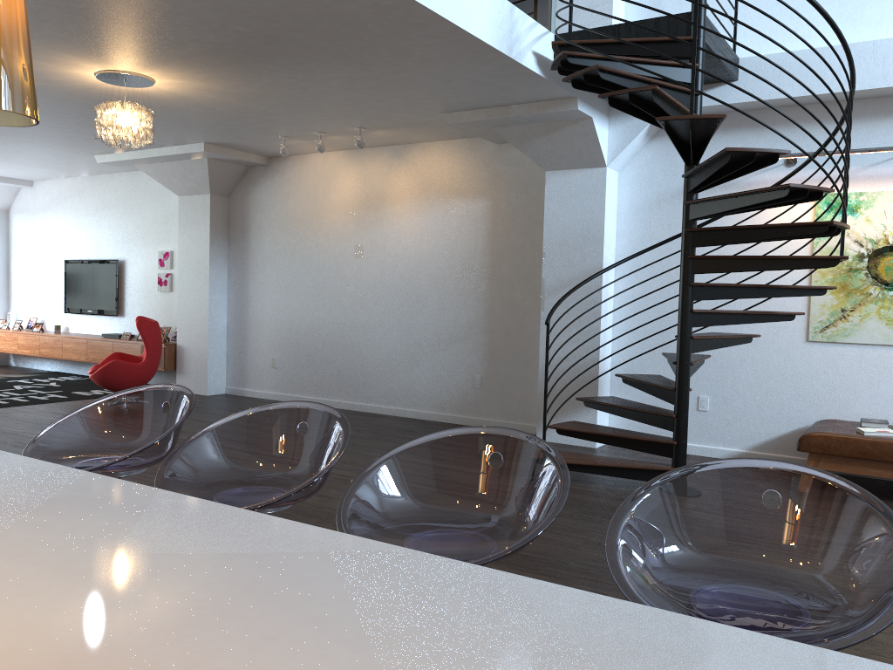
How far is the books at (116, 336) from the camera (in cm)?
1101.1
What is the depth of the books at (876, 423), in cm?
589.5
